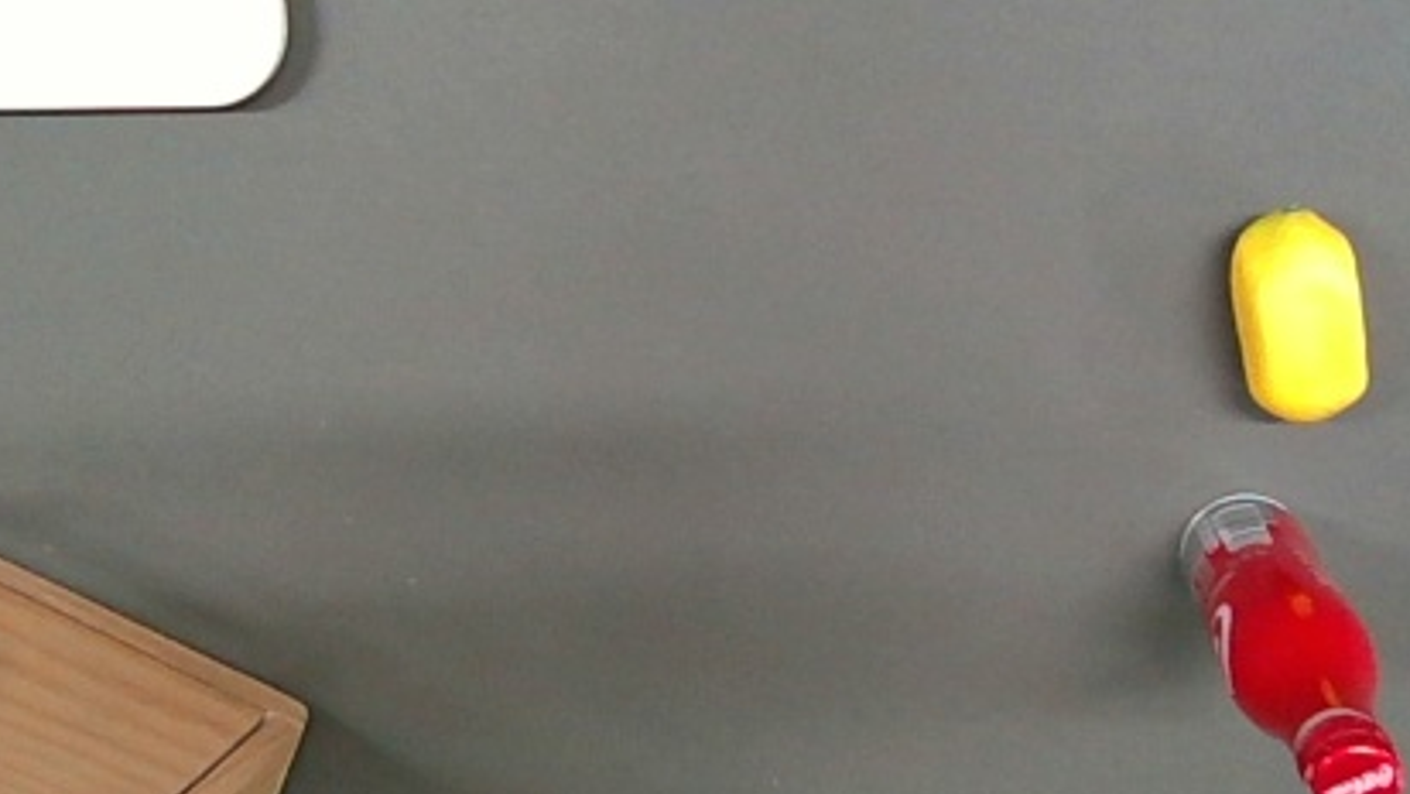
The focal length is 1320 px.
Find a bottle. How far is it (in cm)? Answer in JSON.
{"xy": [1295, 648], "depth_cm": 43.7}
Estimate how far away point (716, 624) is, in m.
0.59
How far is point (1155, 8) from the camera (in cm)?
50.0
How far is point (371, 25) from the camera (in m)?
0.52
